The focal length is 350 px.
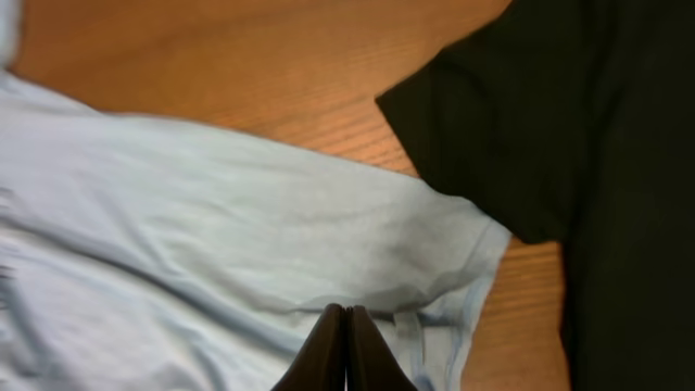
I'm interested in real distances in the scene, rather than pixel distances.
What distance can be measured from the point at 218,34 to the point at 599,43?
0.303 metres

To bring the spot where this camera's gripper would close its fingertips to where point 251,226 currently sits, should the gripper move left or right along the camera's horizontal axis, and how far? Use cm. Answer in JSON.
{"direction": "left", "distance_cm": 7.9}

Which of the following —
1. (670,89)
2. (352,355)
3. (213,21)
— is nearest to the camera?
(352,355)

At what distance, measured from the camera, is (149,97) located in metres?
0.308

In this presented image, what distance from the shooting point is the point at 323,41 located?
0.951 ft

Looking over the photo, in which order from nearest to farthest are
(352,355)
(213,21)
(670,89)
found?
(352,355)
(670,89)
(213,21)

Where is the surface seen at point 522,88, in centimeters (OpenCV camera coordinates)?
(13.6, -8.1, 26.7)

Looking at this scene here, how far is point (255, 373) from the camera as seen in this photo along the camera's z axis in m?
0.298

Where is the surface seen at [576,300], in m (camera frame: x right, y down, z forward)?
(0.177, 0.081, 0.267)

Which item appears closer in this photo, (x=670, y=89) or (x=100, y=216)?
(x=670, y=89)

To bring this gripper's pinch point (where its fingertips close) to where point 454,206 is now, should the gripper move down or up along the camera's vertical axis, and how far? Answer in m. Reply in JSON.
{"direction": "up", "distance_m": 0.025}

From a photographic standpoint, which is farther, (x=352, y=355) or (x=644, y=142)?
(x=644, y=142)

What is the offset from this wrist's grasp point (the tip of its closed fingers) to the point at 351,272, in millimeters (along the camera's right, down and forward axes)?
(6, 29, 195)

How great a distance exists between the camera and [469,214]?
0.278 meters

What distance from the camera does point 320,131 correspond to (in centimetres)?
29.1

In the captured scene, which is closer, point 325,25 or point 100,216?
point 325,25

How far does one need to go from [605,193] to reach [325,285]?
226mm

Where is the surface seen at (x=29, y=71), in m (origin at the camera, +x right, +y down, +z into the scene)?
(-0.290, -0.113, 0.322)

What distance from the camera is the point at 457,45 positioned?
0.906 feet

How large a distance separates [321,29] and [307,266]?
19.6 cm

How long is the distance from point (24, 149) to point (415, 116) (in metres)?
0.355

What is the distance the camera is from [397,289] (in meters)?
0.285

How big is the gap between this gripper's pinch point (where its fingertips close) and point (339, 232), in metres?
0.195

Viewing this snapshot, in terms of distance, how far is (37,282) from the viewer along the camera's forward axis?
1.050 ft

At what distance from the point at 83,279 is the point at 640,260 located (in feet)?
1.511

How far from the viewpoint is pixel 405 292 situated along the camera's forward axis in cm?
28.4

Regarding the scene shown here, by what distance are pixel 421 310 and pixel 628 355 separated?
155 millimetres
